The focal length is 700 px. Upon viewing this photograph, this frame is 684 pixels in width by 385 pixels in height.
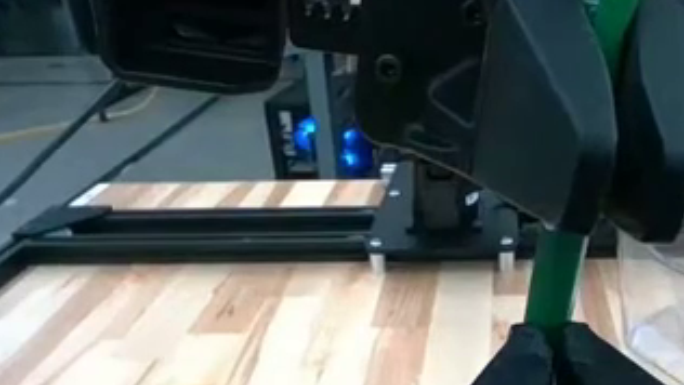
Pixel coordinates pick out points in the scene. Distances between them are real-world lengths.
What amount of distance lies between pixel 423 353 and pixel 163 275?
0.856ft

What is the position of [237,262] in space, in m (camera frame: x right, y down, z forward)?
(-0.088, 0.062, 0.638)

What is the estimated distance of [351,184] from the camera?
768 mm

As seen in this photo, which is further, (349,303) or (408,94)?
(349,303)

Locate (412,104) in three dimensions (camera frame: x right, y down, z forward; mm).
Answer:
(14, -17, 135)

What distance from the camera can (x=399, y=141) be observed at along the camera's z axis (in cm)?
13.9

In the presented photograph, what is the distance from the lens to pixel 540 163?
83 mm

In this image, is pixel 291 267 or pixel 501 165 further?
pixel 291 267

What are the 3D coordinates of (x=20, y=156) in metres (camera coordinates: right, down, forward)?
(-1.526, -0.164, 3.785)

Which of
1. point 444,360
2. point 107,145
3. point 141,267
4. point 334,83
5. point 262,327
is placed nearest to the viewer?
point 444,360

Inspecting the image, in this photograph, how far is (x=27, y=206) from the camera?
9.680ft

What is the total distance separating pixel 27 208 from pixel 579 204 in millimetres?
3116

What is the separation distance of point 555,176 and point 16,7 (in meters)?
5.333

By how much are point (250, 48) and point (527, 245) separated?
45.7 cm

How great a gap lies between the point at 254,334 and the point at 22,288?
0.742 ft

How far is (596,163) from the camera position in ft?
0.234

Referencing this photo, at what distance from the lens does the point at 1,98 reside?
4785 mm

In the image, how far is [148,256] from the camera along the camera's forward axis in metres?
0.658

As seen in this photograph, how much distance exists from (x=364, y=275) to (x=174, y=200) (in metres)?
0.263

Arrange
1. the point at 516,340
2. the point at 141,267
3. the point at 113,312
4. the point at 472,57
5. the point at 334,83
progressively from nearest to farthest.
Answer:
1. the point at 516,340
2. the point at 472,57
3. the point at 113,312
4. the point at 141,267
5. the point at 334,83

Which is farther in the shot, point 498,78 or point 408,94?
point 408,94

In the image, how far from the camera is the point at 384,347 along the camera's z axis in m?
0.488

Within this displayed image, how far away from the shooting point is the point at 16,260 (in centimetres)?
66.7
